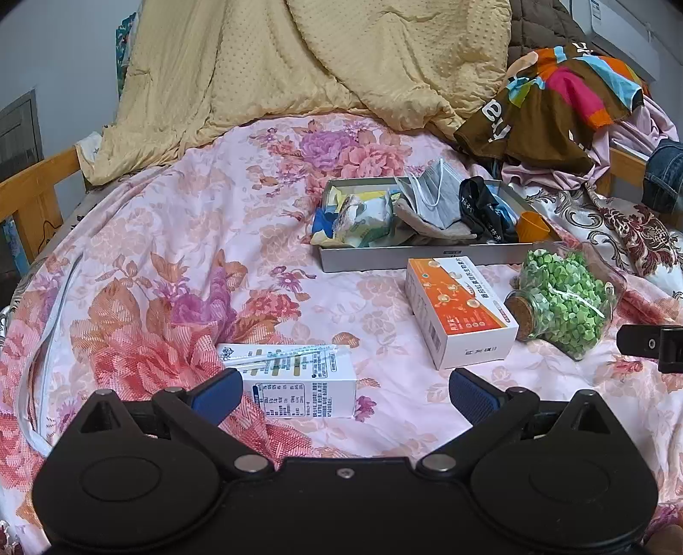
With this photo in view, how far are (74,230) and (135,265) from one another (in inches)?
6.17

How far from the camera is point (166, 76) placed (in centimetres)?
74.7

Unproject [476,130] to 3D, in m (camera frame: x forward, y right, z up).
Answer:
(0.637, 0.307, 0.341)

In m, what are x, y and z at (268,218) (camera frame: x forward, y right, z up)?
(0.463, -0.108, 0.088)

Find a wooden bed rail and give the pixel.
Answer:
[37, 187]

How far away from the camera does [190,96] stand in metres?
0.722

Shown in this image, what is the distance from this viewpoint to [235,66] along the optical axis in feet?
2.261

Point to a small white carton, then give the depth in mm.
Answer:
(295, 380), 216 mm

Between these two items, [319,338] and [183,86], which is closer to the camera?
[319,338]

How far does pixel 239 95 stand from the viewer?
27.14 inches

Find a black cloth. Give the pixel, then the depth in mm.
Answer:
[486,208], 391 mm

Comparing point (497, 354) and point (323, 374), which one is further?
point (497, 354)

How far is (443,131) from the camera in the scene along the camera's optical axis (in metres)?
0.714

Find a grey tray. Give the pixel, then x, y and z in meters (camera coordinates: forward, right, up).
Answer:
(385,259), at (0.405, 0.056, 0.024)

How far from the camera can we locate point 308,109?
0.703 metres

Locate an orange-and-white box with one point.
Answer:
(462, 316)

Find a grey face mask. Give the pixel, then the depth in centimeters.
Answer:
(432, 198), 40.7 centimeters

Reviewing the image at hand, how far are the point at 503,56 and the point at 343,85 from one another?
44.3 centimetres

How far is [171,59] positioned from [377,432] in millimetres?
1126

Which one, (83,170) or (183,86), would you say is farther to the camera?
(183,86)

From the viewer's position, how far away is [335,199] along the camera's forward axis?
57.4 centimetres

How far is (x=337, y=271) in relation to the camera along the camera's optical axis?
420mm

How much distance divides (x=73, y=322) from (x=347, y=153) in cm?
61.3
